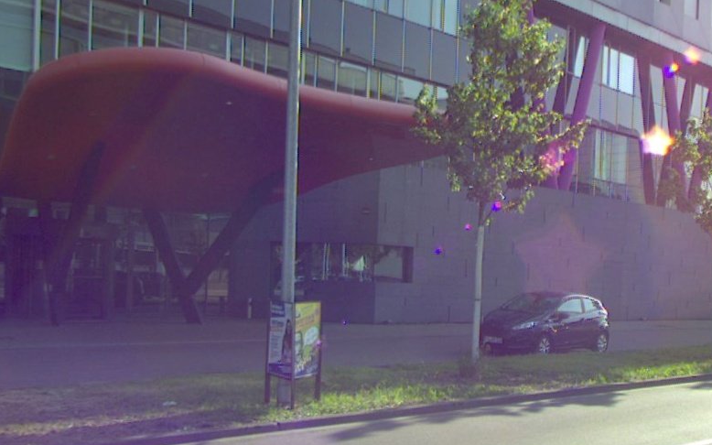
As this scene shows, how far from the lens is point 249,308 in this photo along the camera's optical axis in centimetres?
2786

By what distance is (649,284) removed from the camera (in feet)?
129

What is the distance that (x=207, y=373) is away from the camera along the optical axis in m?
12.9

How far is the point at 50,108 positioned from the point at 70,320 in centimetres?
618

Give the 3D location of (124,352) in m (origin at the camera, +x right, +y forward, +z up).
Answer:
(-4.08, 15.96, -2.21)

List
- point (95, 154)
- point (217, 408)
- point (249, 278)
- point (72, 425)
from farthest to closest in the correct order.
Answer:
point (249, 278), point (95, 154), point (217, 408), point (72, 425)

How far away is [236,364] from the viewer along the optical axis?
15.1m

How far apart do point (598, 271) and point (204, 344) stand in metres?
22.5

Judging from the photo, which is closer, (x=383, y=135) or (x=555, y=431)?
(x=555, y=431)

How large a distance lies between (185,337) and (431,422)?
33.4ft

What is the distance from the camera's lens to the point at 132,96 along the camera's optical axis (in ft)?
59.9

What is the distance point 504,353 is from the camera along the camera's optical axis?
18.0 m

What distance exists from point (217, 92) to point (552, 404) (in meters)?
9.91

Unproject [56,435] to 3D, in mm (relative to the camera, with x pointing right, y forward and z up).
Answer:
(-2695, 8103, -1842)

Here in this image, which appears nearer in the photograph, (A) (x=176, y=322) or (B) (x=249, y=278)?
(A) (x=176, y=322)

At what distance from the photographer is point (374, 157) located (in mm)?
24910

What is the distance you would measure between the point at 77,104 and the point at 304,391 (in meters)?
9.68

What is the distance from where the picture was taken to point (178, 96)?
18.5 meters

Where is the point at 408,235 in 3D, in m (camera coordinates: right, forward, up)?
(1.68, 28.87, -0.43)

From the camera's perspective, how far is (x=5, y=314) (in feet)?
77.8

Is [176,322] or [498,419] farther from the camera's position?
[176,322]

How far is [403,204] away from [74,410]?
65.1ft

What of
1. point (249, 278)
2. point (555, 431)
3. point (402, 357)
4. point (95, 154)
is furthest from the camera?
point (249, 278)
